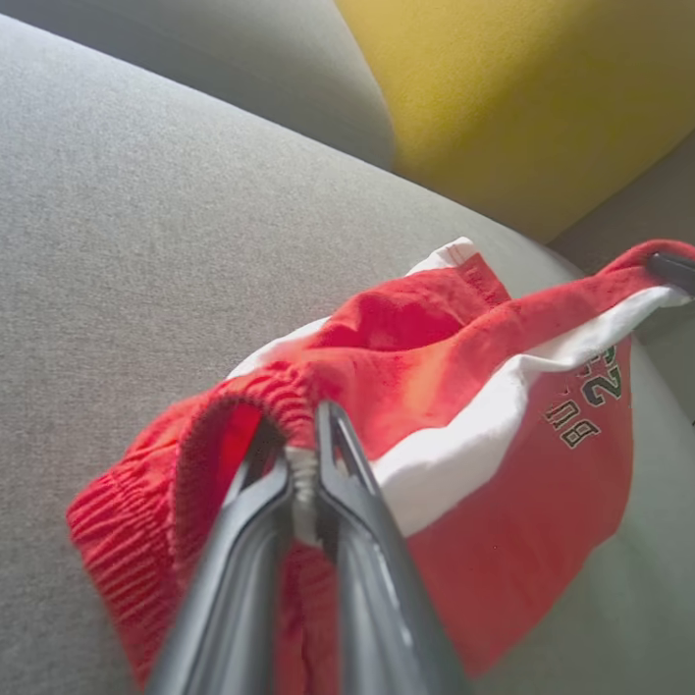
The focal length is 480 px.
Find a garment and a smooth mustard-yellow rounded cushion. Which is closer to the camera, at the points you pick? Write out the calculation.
Garment: at (473, 376), depth ≈ 17.2 cm
Smooth mustard-yellow rounded cushion: at (548, 91), depth ≈ 52.3 cm
Depths: 17.2 < 52.3
Closer: garment
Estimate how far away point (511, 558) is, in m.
0.182
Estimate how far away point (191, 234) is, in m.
0.223
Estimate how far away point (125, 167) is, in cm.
22.6
